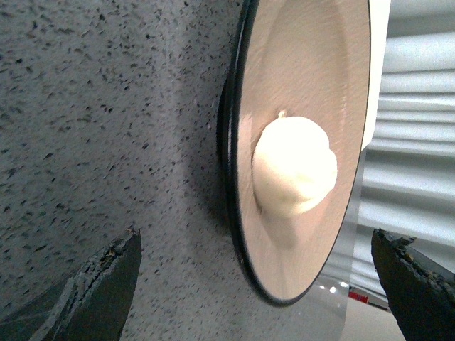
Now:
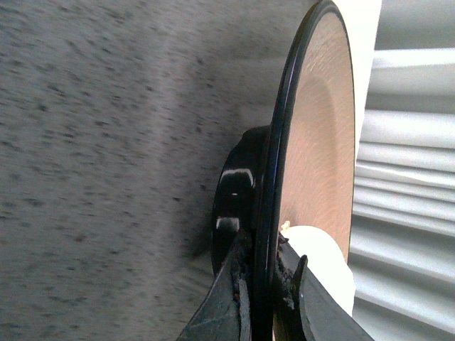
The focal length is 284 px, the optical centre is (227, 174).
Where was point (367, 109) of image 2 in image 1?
[388, 37]
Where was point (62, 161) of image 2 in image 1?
[122, 72]
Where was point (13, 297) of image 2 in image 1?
[102, 190]
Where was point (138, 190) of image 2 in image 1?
[184, 106]
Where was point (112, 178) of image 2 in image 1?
[163, 92]
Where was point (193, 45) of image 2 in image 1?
out of view
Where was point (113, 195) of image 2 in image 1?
[165, 108]
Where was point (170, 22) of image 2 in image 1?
out of view
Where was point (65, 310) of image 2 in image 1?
[141, 208]
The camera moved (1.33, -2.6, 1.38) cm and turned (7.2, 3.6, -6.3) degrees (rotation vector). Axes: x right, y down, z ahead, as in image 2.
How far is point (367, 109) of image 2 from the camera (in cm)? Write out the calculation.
Same point in image 1: (388, 37)
Lens distortion: small
Corrected for the turn = (388, 37) rotated by (-7.2, -3.6, 6.3) degrees = (370, 98)
Disparity in y = 98 − 109 = -11 px
Pixels from centre = 98 − 174 = -76 px
Depth = (focal length × move down − pixels from centre × move ahead) ÷ disparity = (284 × (-2.6) − (-76) × 1.38) ÷ (-11) = (-738.4 − (-104.88)) ÷ (-11) = -633.52 ÷ (-11) = 57.6 cm
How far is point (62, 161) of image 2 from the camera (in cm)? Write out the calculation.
Same point in image 1: (122, 72)
Lens distortion: small
Corrected for the turn = (122, 72) rotated by (-7.2, -3.6, 6.3) degrees = (116, 97)
Disparity in y = 97 − 161 = -64 px
Pixels from centre = 97 − 174 = -77 px
Depth = (focal length × move down − pixels from centre × move ahead) ÷ disparity = (284 × (-2.6) − (-77) × 1.38) ÷ (-64) = (-738.4 − (-106.26)) ÷ (-64) = -632.14 ÷ (-64) = 9.9 cm
